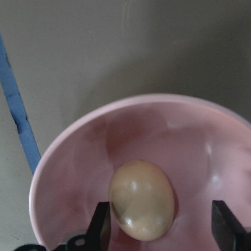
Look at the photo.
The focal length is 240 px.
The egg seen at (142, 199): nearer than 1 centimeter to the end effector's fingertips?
nope

